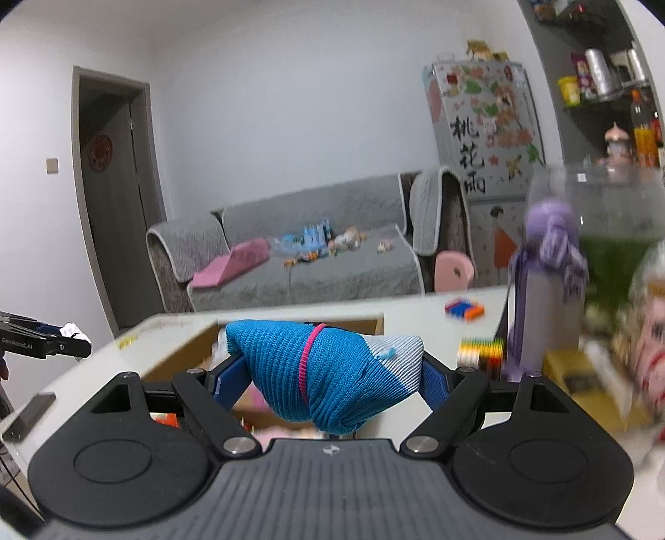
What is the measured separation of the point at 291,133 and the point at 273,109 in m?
0.214

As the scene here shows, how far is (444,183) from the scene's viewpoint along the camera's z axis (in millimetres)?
1064

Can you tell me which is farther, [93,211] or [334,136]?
[93,211]

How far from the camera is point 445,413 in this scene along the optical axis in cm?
6.9

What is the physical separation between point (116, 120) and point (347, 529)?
2728 mm

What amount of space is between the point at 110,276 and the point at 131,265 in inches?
12.26

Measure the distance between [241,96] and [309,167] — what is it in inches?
28.21

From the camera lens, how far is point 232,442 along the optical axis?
57 mm

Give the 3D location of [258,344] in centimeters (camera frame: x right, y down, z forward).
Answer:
(-2.9, 2.4, 11.6)

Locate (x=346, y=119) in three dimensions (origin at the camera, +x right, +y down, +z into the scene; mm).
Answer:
(84, -1004, 1700)

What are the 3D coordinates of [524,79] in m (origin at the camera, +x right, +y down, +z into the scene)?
(0.929, -0.990, 1.023)

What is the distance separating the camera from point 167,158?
1.925 m

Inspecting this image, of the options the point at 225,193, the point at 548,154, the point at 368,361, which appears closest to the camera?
the point at 368,361

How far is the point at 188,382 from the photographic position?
84 mm

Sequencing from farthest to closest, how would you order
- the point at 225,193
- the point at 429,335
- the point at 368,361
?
the point at 225,193 → the point at 429,335 → the point at 368,361

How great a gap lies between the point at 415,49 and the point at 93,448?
2.160 meters

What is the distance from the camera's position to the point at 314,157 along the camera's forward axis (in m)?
1.797

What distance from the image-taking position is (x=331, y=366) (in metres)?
0.109

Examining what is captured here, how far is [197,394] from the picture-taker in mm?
77

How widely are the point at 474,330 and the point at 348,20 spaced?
206.9cm

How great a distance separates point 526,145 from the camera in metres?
1.129

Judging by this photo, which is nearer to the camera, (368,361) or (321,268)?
(368,361)

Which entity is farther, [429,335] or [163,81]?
[163,81]
